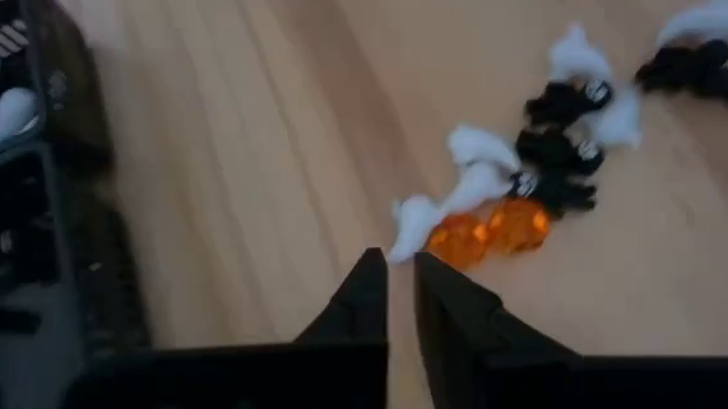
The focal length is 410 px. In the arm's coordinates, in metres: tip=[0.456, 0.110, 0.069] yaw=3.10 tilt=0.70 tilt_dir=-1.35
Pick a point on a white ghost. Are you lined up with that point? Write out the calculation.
White ghost: pixel (709, 22)
Spot straight below the gripper: (441, 294)
Gap right in the image ≈ 0.118 m
Gap up in the image ≈ 0.110 m
Image right, in the arm's axes = (cos(yaw), sin(yaw)) = (cos(3.10), sin(3.10)) = (-0.999, 0.042)
Image up, in the arm's axes = (-sin(yaw), cos(yaw)) = (-0.042, -0.999)
Move = gap right × image right + gap up × image up = 0.118 × (-0.999, 0.042) + 0.110 × (-0.042, -0.999) = (-0.123, -0.105) m
Goal = tip + move = (0.456, 0.110) + (-0.123, -0.105) = (0.333, 0.005) m
Distance to move = √((-0.123)² + (-0.105)²) = 0.162 m
Lined up (within 0.02 m)? 0.162 ≥ 0.02, so no
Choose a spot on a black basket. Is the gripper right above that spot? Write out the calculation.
Black basket: pixel (75, 124)
Spot straight below the gripper: (441, 294)
Gap right in the image ≈ -0.153 m
Gap up in the image ≈ 0.072 m
Image right, in the arm's axes = (cos(yaw), sin(yaw)) = (cos(3.10), sin(3.10)) = (-0.999, 0.042)
Image up, in the arm's axes = (-sin(yaw), cos(yaw)) = (-0.042, -0.999)
Move = gap right × image right + gap up × image up = -0.153 × (-0.999, 0.042) + 0.072 × (-0.042, -0.999) = (0.150, -0.078) m
Goal = tip + move = (0.456, 0.110) + (0.150, -0.078) = (0.606, 0.032) m
Distance to move = √(0.150² + (-0.078)²) = 0.169 m
Lined up (within 0.02 m)? 0.169 ≥ 0.02, so no
